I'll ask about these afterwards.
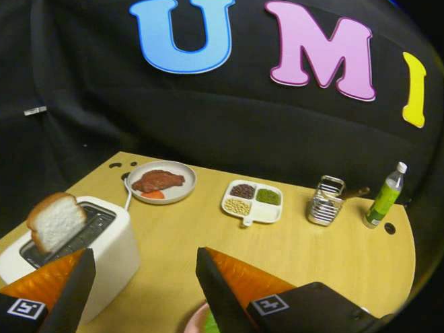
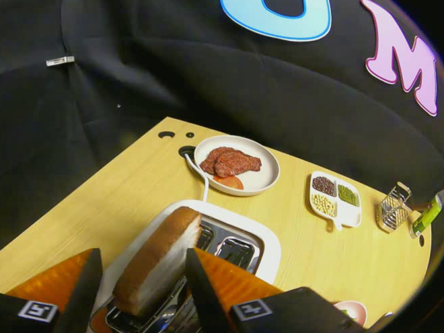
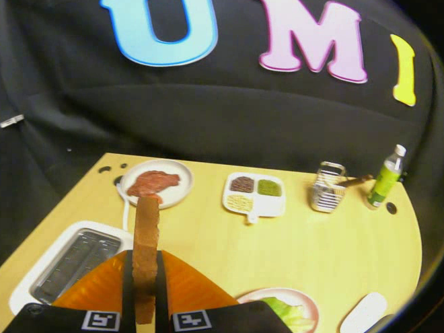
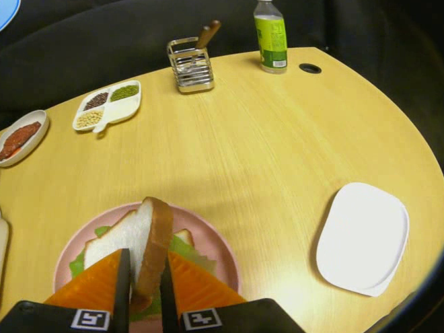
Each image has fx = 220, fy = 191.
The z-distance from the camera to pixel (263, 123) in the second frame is 630 mm.
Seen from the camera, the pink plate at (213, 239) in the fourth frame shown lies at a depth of 213 mm.
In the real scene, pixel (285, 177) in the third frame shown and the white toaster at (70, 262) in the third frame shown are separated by 592 mm, point to point.
